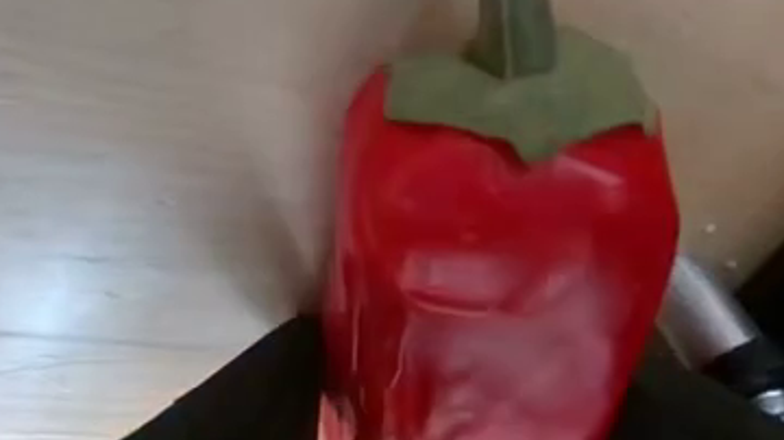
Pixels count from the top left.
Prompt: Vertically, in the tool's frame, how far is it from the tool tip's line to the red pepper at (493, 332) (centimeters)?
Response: Up 2.0 cm.

